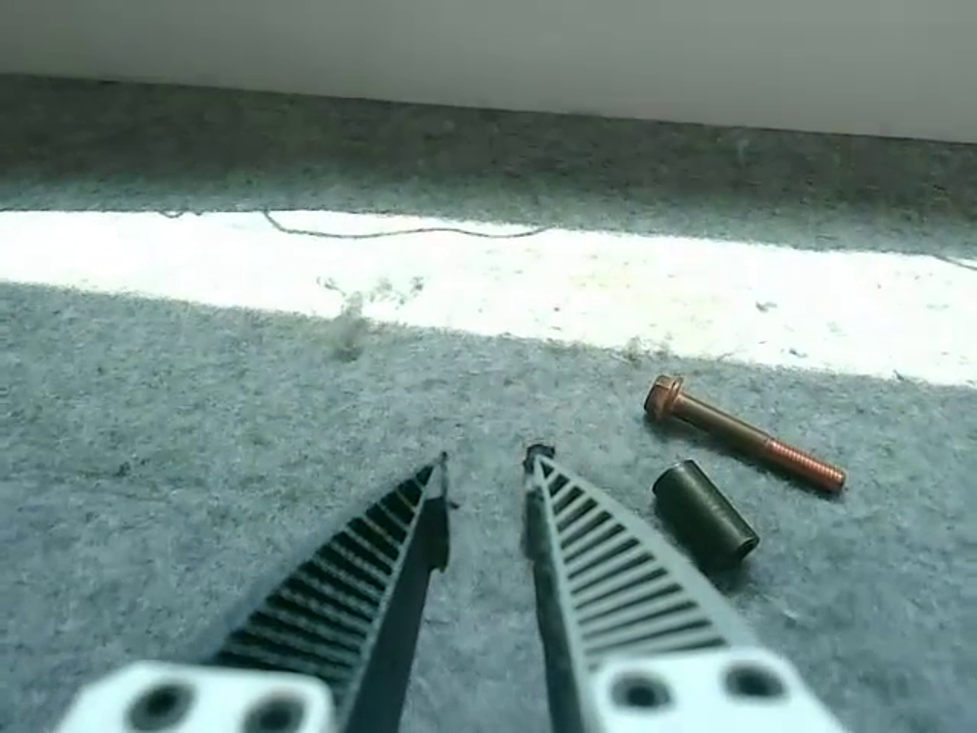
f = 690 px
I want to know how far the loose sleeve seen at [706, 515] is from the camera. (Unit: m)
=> 0.228 meters
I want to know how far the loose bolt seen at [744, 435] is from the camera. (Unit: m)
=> 0.258 meters
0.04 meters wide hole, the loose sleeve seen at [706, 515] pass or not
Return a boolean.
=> true
